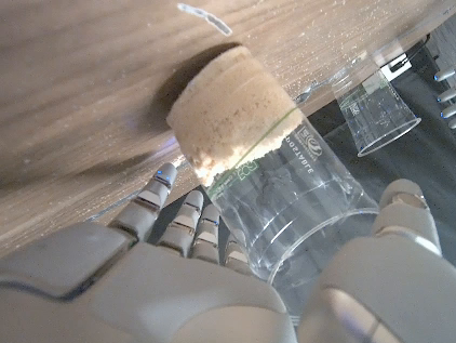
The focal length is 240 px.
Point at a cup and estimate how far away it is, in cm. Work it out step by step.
Pixel: (380, 118)
Opposite edges: (341, 78), (392, 141)
Span in pixels = sqrt((392 - 341)**2 + (141 - 78)**2) = 81 px
Real span ~ 12.8 cm
Distance from the camera = focal length * real span / span in pixels = 240 * 12.8 / 81 = 37.9 cm
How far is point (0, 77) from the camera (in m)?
0.07
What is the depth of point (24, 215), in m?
0.15
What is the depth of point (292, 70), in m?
0.23
